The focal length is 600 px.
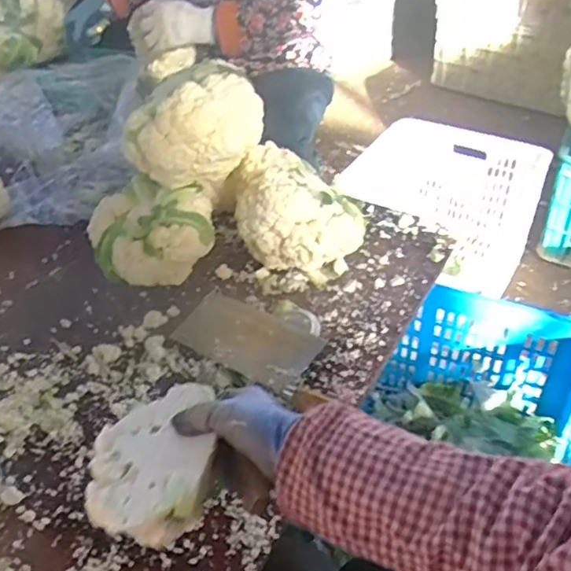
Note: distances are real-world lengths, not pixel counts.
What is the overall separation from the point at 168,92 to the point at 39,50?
41.21 inches

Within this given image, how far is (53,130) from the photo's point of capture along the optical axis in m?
1.121

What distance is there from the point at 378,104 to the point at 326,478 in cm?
168.4

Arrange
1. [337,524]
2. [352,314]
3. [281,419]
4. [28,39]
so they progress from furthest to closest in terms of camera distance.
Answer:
1. [28,39]
2. [352,314]
3. [281,419]
4. [337,524]

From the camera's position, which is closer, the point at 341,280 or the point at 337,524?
the point at 337,524

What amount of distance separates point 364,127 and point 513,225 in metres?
0.597

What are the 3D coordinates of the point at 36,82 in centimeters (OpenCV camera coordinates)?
(-53.1, -43.4, 126.5)

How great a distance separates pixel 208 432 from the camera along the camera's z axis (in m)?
0.488

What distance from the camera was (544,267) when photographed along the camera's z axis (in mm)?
1330

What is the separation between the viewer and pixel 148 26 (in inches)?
45.26

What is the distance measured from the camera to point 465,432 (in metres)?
0.969

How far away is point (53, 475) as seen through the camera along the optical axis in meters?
0.629

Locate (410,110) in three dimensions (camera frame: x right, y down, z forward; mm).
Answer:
(386, -543, 1862)

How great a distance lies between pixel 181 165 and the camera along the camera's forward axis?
2.447ft

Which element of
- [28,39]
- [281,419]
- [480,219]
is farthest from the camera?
[28,39]

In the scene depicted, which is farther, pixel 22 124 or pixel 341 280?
pixel 22 124

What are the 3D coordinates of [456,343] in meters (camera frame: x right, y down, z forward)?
(0.287, 0.097, 1.007)

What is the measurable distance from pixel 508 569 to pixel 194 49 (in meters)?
1.093

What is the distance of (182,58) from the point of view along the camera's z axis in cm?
120.8

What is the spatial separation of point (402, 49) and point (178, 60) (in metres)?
0.949

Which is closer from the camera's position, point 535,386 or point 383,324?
point 383,324

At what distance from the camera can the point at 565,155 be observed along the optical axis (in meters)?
1.164
